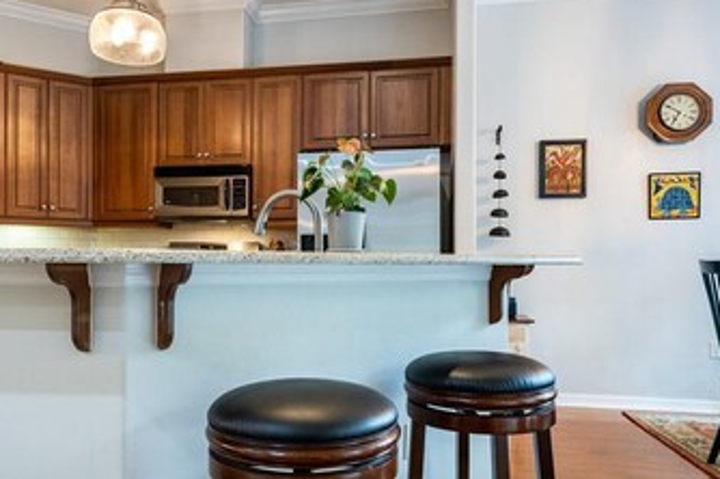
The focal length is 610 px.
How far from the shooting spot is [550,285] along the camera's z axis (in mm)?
4334

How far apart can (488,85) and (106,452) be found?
12.4 feet

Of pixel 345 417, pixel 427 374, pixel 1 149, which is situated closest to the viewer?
pixel 345 417

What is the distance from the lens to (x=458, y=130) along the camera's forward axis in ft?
12.3

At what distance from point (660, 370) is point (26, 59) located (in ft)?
16.5

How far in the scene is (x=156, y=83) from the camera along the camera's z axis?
426 centimetres

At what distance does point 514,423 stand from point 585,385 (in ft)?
10.1

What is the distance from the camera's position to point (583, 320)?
430cm

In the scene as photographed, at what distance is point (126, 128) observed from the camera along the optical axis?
14.0ft

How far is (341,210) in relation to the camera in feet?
6.04

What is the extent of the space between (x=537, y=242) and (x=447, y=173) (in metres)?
0.85

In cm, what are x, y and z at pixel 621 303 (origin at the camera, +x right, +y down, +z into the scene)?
(173, 44, 428)

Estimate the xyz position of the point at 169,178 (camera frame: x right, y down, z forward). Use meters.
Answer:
(-1.35, -0.43, 4.17)

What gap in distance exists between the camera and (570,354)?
14.1 feet

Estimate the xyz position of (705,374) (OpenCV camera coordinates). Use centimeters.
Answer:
(223, 90, 422)

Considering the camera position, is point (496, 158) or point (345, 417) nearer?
point (345, 417)

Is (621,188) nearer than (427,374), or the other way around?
(427,374)

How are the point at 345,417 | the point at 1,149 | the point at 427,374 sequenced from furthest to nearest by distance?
the point at 1,149 > the point at 427,374 > the point at 345,417

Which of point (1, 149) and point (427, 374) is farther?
point (1, 149)

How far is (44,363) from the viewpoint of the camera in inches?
52.1

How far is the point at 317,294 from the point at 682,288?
11.2 ft

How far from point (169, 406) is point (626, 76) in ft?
13.0

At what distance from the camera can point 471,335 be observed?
196 cm
